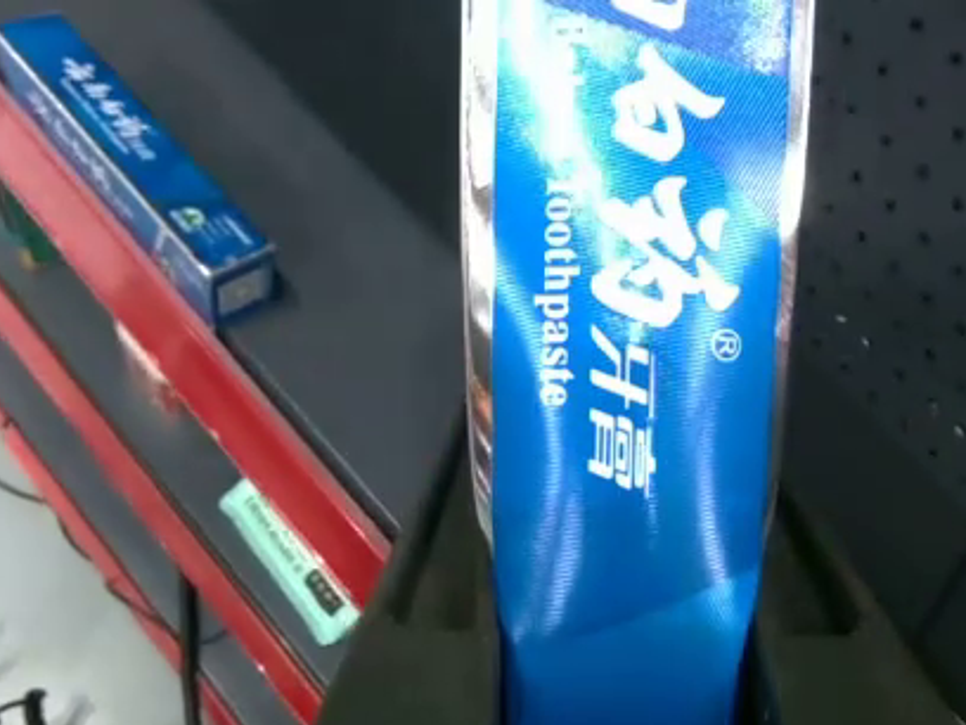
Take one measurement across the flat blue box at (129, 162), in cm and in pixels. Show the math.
Physical size ≈ 4.6 cm
Edge pixels: (97, 190), (166, 132)
Apparent size = sqrt((166 - 97)^2 + (190 - 132)^2) = 90 px
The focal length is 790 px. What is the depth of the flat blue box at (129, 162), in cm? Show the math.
Depth = focal length * physical size / apparent size = 790 * 4.6 / 90 = 40.4 cm
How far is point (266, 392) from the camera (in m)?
0.393
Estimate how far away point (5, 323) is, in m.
0.811
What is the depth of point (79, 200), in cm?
42.2
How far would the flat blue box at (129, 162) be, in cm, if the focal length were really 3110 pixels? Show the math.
Depth = focal length * physical size / apparent size = 3110 * 4.6 / 90 = 159.0 cm
